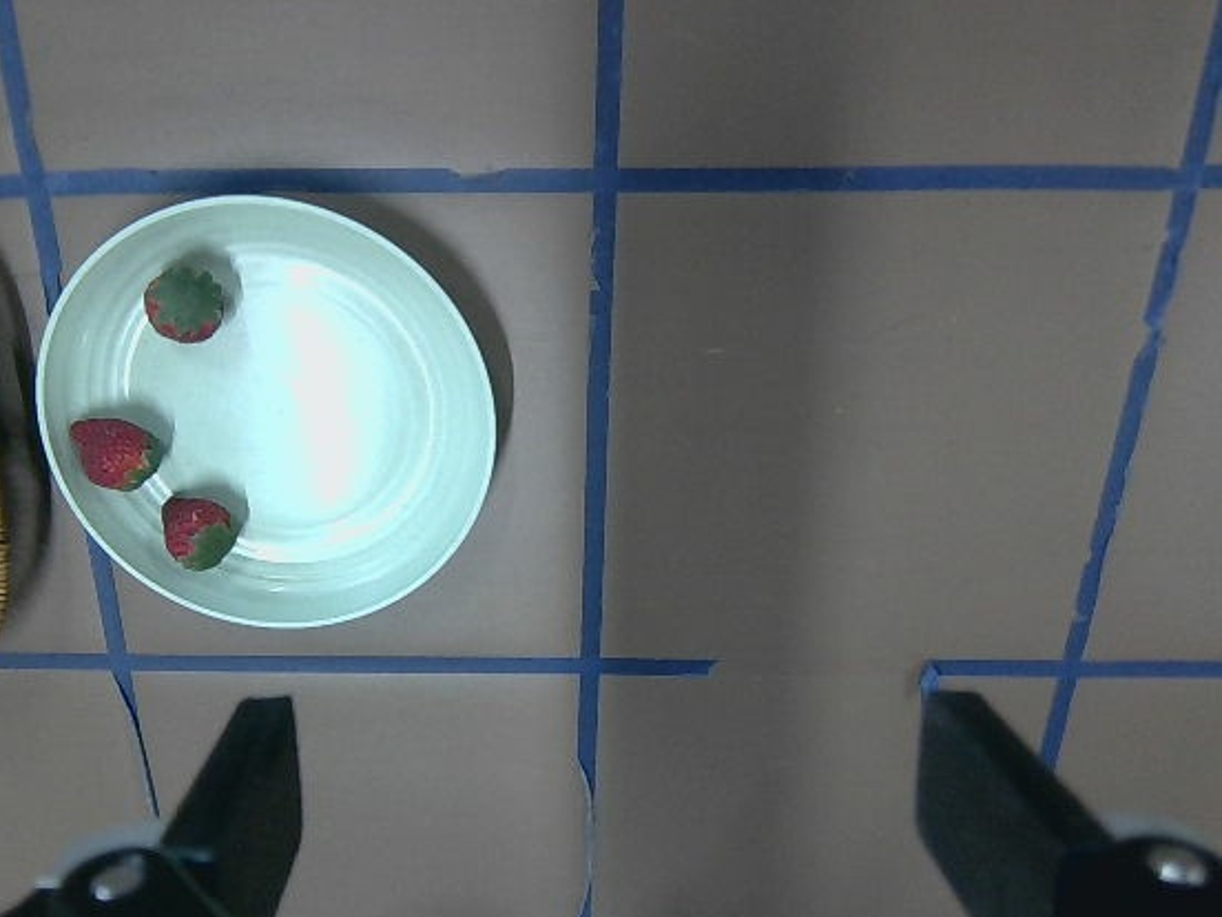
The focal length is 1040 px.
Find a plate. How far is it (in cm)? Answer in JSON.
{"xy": [333, 415], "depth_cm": 46.3}
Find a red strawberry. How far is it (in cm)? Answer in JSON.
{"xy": [118, 450], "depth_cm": 44.6}
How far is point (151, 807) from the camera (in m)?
0.557
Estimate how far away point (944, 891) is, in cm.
56.8
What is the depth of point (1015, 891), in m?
0.116
